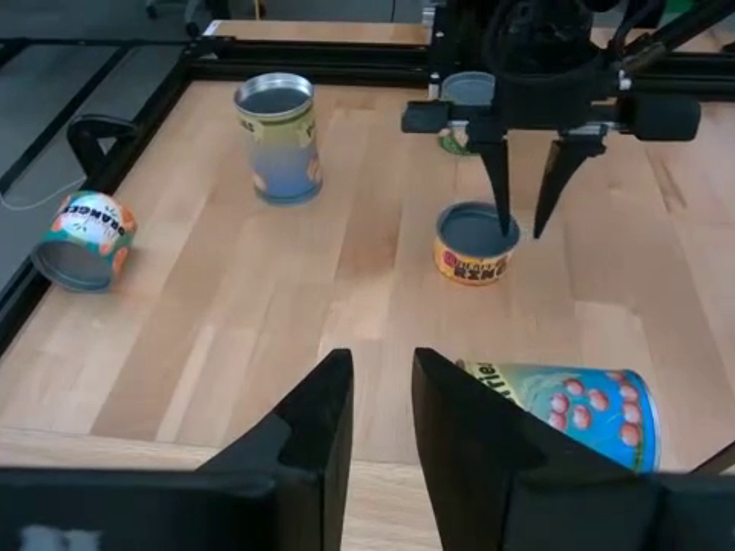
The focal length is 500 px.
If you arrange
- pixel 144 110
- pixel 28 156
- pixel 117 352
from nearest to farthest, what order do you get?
pixel 117 352
pixel 144 110
pixel 28 156

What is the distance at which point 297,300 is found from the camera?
39.4 cm

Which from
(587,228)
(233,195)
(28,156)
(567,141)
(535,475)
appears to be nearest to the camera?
(535,475)

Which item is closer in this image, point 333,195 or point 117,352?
point 117,352

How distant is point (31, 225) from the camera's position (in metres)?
1.711

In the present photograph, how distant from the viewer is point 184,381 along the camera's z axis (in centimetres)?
34.7

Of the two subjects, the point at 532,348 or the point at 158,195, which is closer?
the point at 532,348

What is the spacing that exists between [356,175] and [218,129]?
18.0cm

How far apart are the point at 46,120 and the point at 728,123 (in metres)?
2.508

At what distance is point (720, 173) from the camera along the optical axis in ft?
1.619

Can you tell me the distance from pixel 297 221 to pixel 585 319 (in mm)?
253

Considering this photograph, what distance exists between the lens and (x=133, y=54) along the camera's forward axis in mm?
2553

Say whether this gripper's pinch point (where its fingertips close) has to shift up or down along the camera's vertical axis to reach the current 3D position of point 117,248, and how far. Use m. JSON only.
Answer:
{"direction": "up", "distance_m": 0.042}

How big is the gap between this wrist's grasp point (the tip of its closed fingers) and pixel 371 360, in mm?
253

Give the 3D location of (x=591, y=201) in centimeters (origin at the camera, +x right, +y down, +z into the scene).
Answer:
(20.5, -6.8, 46.9)

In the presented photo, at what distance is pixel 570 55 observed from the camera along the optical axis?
295mm

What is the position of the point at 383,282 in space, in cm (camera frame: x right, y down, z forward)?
(1.2, 0.6, 40.8)

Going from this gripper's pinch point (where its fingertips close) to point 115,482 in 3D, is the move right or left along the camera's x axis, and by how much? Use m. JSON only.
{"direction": "left", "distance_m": 0.020}

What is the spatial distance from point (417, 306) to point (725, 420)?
0.211 m

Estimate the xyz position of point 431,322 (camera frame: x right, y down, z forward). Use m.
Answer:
(0.047, 0.036, 0.381)

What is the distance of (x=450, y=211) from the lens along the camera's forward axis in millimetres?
408

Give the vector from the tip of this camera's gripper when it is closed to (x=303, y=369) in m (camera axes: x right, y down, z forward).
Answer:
(-0.049, 0.048, 0.245)

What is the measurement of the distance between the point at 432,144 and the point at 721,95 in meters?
0.331

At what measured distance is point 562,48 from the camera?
303mm

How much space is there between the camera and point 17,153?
1.985 m

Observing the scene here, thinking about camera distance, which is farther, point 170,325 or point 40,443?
point 170,325

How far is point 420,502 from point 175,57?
9.076 feet
